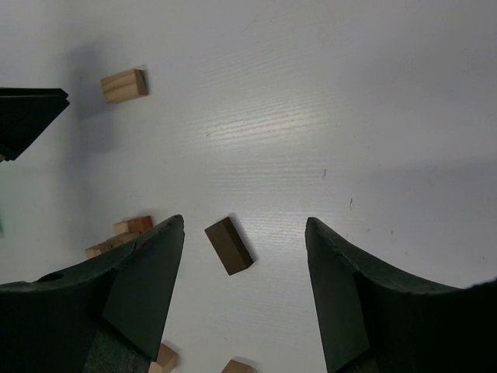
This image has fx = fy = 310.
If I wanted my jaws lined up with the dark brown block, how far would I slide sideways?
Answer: 0.023 m left.
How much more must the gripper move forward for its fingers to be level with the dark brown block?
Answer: 0.082 m.
